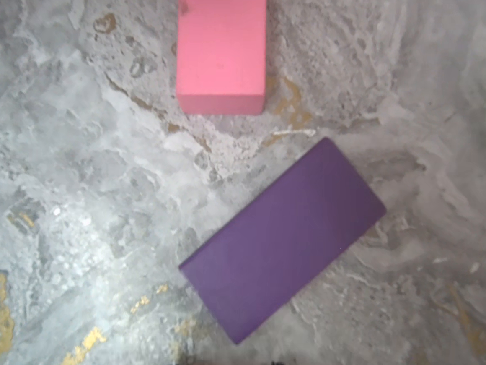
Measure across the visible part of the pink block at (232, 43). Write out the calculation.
Actual span ~ 2.8 cm
Opposite edges: (177, 43), (265, 44)
Apparent span = sqrt((265 - 177)**2 + (44 - 43)**2) = 88 px
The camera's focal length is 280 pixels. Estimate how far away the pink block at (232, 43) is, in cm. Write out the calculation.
Distance from the camera = focal length * actual span / apparent span = 280 * 2.8 / 88 = 8.9 cm
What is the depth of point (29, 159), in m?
0.10
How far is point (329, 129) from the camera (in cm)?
10.1
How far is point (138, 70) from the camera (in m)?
0.10
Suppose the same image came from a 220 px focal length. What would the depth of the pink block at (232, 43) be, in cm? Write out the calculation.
Distance from the camera = focal length * actual span / apparent span = 220 * 2.8 / 88 = 7.0 cm
